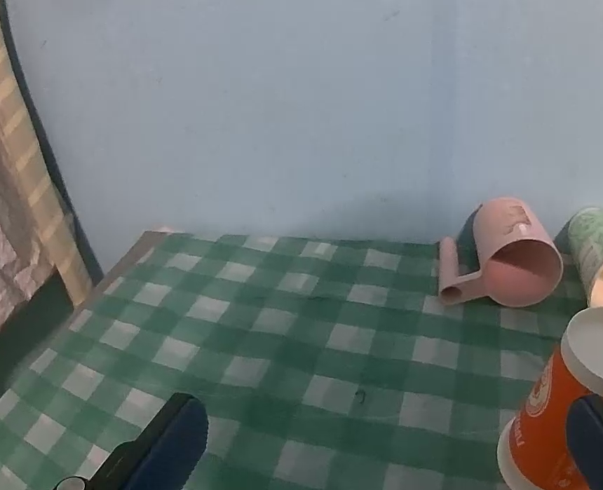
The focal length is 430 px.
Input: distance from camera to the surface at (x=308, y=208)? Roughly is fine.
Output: 48 cm
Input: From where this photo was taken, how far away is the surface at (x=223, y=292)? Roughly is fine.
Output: 41 cm
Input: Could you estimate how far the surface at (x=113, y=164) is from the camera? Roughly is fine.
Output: 51 cm
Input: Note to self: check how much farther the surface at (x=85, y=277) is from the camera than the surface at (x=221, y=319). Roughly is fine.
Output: 16 cm
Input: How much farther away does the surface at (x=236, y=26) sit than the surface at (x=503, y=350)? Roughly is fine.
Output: 8 cm
